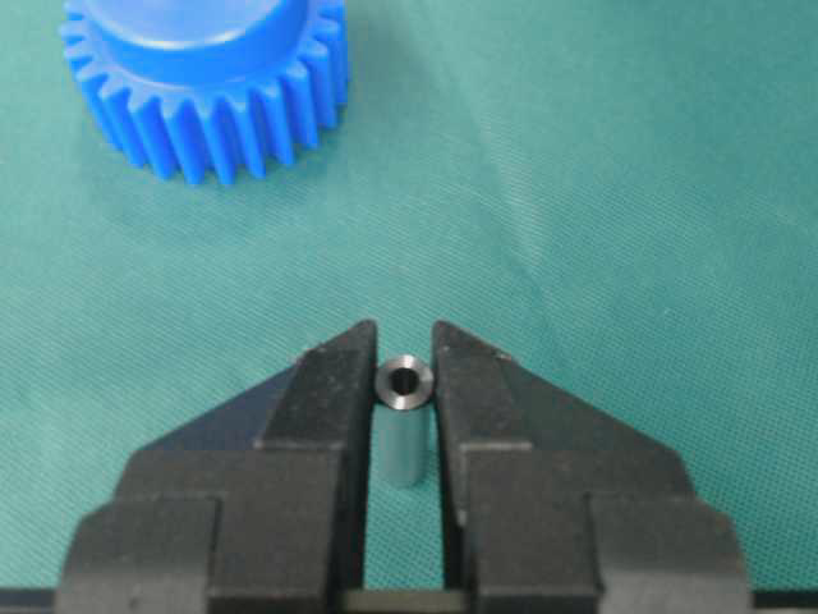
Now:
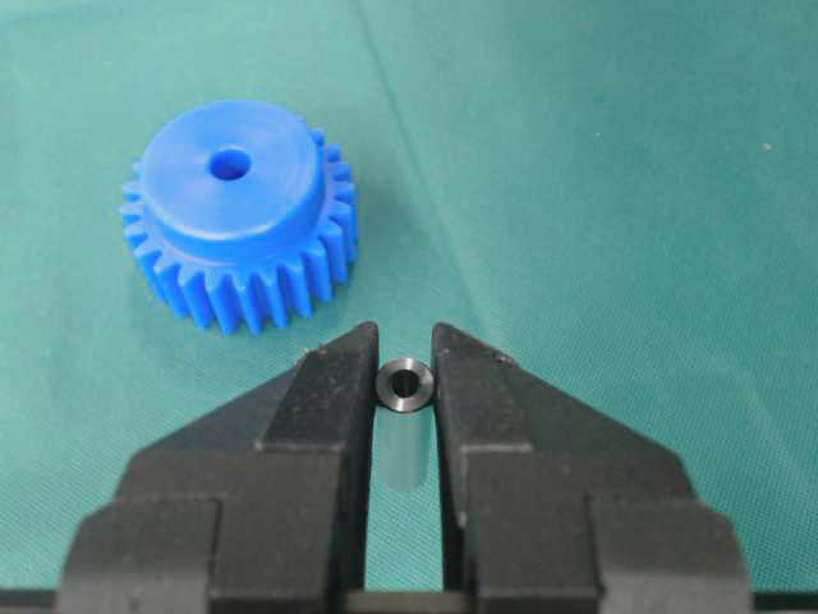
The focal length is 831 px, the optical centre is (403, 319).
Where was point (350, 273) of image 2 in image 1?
[340, 118]
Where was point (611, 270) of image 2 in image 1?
[652, 112]
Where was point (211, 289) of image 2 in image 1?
[169, 118]
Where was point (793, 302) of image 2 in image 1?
out of view
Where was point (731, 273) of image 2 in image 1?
[796, 114]
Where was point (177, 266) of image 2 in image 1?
[126, 91]
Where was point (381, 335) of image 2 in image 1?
[378, 185]
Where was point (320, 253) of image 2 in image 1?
[302, 77]
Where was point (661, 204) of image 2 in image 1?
[710, 38]
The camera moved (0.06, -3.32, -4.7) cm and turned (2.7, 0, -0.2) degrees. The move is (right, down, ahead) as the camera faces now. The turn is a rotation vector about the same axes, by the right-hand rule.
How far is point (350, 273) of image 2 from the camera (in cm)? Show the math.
In image 1: (340, 118)
Lens distortion: small
With the camera's turn undone = (340, 118) rotated by (-2.7, 0, 0.2) degrees = (341, 159)
Parallax in y = 159 - 273 = -114 px
Pixels from centre = 159 - 319 = -160 px
Depth = (focal length * move down - pixels from centre * move ahead) / parallax = (831 * (-3.32) - (-160) * (-4.7)) / (-114) = (-2758.92 - 752) / (-114) = -3510.92 / (-114) = 30.8 cm
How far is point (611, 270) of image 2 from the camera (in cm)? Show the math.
In image 1: (652, 112)
Lens distortion: small
With the camera's turn undone = (652, 112) rotated by (-2.7, 0, 0.2) degrees = (650, 154)
Parallax in y = 154 - 270 = -116 px
Pixels from centre = 154 - 319 = -165 px
Depth = (focal length * move down - pixels from centre * move ahead) / parallax = (831 * (-3.32) - (-165) * (-4.7)) / (-116) = (-2758.92 - 775.5) / (-116) = -3534.42 / (-116) = 30.5 cm
